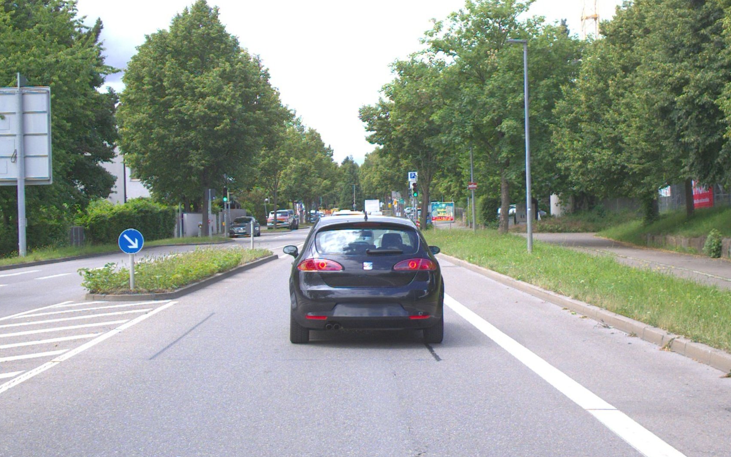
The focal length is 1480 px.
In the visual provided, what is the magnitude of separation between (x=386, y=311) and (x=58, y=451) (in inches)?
263

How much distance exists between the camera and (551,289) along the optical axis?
83.8 feet

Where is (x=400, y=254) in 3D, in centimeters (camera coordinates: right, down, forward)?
(38, 28, 1577)

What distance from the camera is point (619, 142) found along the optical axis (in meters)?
58.1

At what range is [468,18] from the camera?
217 ft

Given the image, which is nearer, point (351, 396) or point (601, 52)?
point (351, 396)

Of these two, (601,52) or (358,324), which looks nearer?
(358,324)

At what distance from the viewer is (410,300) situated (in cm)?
1554

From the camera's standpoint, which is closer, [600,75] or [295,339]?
[295,339]

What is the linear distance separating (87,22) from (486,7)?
17.2 metres

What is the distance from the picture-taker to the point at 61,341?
16.8 meters

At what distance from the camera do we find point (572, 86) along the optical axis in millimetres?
60715

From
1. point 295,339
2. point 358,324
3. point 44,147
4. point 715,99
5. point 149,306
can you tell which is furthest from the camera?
point 44,147

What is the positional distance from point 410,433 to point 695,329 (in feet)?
22.7

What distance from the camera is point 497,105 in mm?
63447

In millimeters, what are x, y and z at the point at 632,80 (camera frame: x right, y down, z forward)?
(10472, -5787, 58198)

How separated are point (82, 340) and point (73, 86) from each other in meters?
41.1

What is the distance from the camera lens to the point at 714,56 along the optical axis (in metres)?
41.2

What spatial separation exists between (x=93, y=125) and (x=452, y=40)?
633 inches

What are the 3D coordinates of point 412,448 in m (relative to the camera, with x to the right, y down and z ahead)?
(0.29, 1.37, 9.27)

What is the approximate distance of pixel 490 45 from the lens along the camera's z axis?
64.4 m

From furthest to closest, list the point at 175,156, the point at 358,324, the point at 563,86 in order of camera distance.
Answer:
the point at 175,156 > the point at 563,86 > the point at 358,324

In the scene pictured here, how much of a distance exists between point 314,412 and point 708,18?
111 feet
